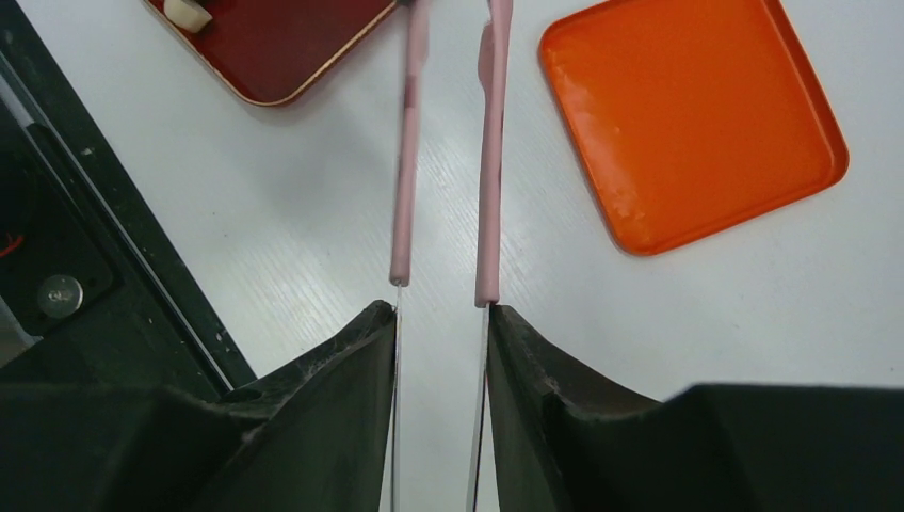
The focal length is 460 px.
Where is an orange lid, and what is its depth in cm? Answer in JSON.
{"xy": [685, 84], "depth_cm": 34.1}
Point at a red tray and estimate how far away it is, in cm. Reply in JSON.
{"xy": [271, 43], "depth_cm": 34.0}
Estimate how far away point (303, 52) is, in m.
0.340
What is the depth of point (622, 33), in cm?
34.3
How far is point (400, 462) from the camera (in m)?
0.317
